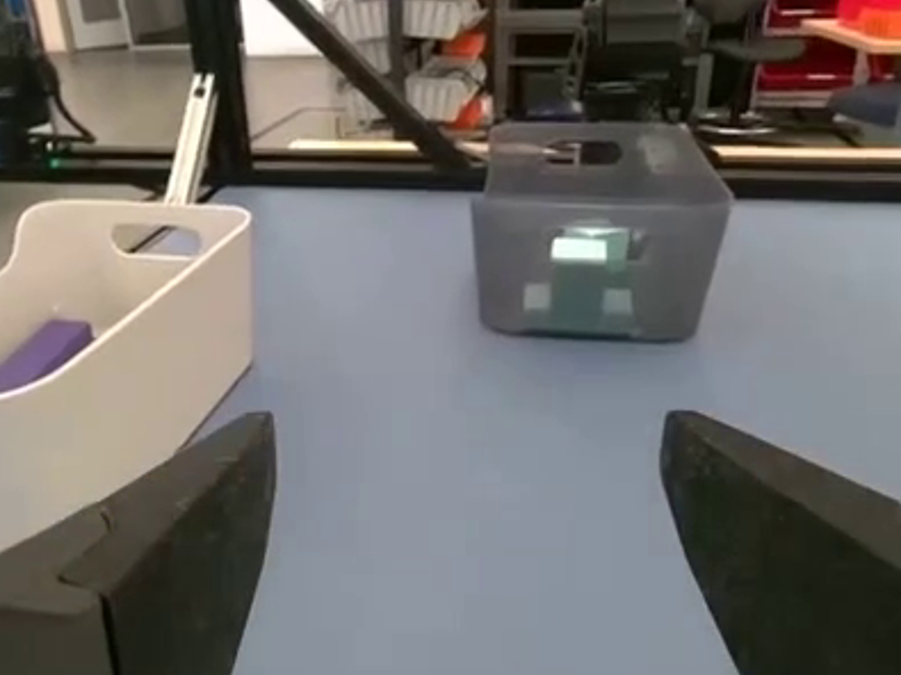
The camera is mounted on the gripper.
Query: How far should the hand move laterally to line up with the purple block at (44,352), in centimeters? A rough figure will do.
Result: 20 to the left
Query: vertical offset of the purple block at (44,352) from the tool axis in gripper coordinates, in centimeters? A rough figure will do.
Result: 10 down
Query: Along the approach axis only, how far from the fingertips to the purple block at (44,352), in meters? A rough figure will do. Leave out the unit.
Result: 0.27
